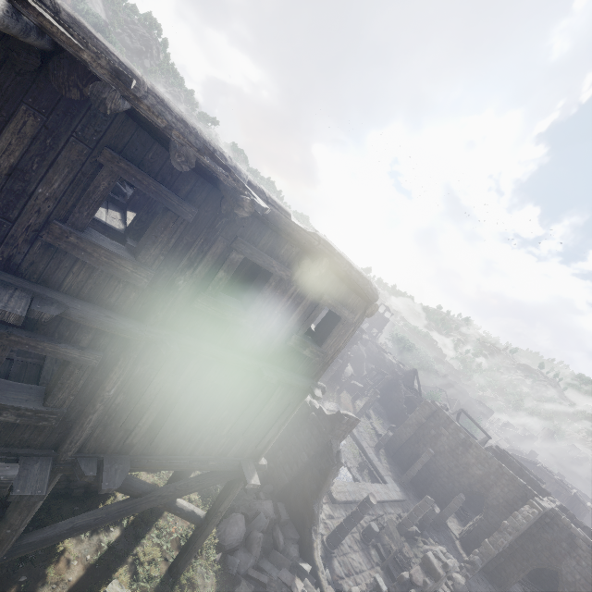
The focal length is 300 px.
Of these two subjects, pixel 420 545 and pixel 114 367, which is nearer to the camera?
pixel 114 367

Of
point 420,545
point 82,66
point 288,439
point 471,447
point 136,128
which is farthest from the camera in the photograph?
point 471,447

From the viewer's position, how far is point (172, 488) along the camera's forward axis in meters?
7.11

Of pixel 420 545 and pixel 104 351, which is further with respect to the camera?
pixel 420 545

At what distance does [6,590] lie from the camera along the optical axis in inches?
244

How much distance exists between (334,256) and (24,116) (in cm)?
486

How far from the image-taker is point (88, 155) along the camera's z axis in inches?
143

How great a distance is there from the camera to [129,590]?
7523mm

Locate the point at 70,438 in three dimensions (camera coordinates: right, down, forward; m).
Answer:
(-3.84, 2.43, 5.04)

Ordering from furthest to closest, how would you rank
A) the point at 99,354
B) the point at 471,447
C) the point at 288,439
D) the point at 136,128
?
1. the point at 471,447
2. the point at 288,439
3. the point at 99,354
4. the point at 136,128

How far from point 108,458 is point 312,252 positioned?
550 centimetres

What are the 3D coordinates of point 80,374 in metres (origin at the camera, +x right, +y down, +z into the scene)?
(-3.39, 1.23, 4.66)

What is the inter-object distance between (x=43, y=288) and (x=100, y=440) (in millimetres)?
3115

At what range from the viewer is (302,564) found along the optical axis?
36.4ft

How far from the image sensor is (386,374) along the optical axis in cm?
4803

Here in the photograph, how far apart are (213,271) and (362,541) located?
18.3 meters

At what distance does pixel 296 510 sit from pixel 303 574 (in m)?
2.12

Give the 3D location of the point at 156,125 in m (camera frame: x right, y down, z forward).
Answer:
(-1.32, -1.61, 2.80)

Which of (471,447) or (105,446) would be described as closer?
(105,446)

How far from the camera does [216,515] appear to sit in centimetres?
827

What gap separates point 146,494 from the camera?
268 inches

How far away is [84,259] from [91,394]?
240 centimetres

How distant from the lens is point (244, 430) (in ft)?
24.1
